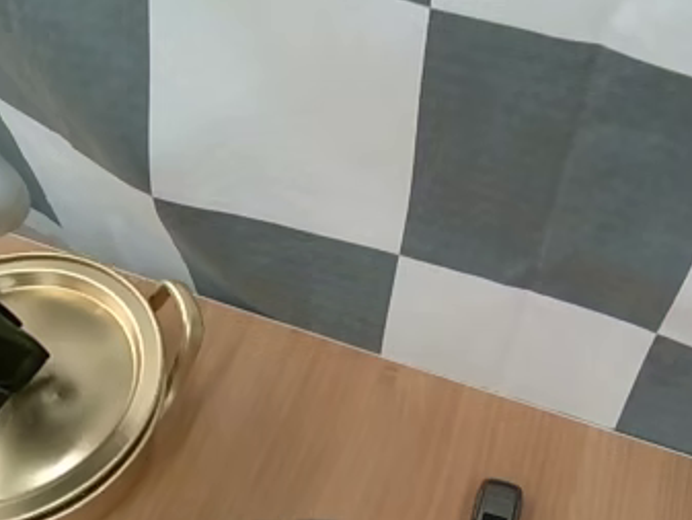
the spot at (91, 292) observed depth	47.5 centimetres
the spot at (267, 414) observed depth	49.9 centimetres
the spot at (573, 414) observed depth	49.8 centimetres
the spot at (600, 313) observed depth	45.4 centimetres
